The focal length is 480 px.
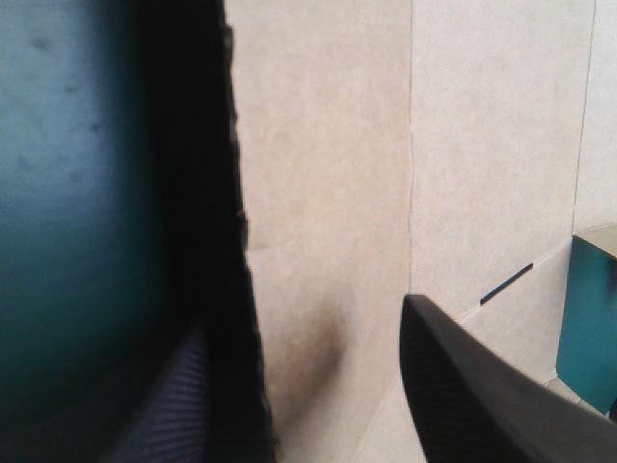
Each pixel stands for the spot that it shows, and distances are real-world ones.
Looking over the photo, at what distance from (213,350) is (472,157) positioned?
14.5 centimetres

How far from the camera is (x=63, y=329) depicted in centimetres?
10.1

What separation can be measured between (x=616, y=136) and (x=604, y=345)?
14.3 centimetres

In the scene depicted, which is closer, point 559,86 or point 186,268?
point 186,268

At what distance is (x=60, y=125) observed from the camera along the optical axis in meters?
0.093

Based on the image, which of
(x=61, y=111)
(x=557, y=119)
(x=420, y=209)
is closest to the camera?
(x=61, y=111)

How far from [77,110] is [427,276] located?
150 millimetres

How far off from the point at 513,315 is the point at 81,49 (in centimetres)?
25.9

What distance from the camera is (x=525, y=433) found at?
0.063 meters

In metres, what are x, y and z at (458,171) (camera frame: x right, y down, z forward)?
(0.065, -0.015, 0.201)

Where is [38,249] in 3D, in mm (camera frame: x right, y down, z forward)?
(-52, 8, 95)

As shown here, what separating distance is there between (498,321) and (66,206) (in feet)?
0.767

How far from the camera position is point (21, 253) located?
0.093 meters

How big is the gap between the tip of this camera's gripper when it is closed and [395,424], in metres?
0.107

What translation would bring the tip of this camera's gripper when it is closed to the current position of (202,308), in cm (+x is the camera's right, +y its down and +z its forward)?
(-2.5, -0.9, -1.1)

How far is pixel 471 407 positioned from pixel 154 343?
0.058m

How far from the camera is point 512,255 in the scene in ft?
0.840

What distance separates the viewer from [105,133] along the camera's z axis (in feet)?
0.326

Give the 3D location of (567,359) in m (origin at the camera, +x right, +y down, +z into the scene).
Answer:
(0.187, 0.108, 0.343)

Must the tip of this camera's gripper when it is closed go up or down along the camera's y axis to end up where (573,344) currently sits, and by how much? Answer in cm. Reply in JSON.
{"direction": "down", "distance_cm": 6.5}

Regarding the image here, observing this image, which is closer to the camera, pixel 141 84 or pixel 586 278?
pixel 141 84

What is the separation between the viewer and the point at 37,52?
0.088 m

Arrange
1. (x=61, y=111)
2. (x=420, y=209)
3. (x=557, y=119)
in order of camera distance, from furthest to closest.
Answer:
1. (x=557, y=119)
2. (x=420, y=209)
3. (x=61, y=111)

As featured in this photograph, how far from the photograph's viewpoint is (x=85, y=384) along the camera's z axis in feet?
0.348

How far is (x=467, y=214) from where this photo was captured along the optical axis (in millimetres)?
214

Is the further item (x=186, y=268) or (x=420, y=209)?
(x=420, y=209)

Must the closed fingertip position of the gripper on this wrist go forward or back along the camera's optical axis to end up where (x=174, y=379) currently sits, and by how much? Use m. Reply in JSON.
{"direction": "back", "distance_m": 0.036}
